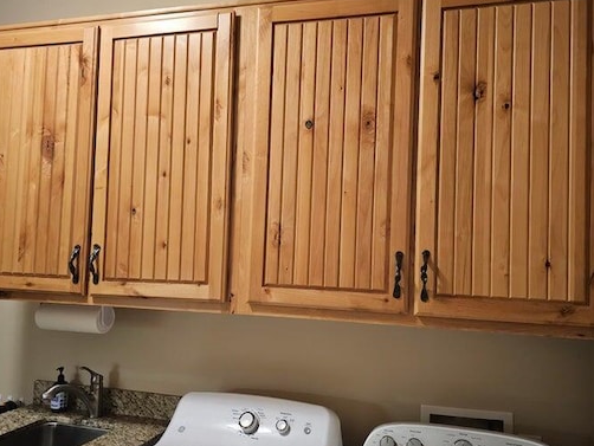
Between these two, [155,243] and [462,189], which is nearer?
[462,189]

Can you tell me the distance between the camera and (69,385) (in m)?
1.99

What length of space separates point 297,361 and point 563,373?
89 cm

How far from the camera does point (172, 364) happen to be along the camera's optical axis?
1949 mm

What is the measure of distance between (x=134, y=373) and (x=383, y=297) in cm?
119

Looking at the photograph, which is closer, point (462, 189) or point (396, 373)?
point (462, 189)

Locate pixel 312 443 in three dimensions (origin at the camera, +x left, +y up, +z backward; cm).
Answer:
(-5, -67, -148)

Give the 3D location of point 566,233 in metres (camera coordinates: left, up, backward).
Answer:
(-0.68, -0.03, -1.20)

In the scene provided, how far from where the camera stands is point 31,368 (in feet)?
7.10

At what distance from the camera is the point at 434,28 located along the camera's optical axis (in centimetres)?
135

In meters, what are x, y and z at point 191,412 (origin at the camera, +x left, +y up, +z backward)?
(0.36, -0.65, -1.67)

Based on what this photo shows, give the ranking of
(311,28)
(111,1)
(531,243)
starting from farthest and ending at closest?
(111,1) → (311,28) → (531,243)

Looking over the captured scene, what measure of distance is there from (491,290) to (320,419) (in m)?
0.68

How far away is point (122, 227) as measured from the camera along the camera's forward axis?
5.28 feet

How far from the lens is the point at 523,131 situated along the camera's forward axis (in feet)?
4.11

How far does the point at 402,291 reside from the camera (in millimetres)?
1319

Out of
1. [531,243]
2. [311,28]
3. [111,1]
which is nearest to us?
[531,243]

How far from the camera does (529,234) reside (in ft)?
4.04

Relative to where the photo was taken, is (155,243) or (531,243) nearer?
(531,243)

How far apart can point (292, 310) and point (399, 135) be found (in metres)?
0.59

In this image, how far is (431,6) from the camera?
1.36m

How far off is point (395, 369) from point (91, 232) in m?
1.13

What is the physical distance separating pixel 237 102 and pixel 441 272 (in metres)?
0.80
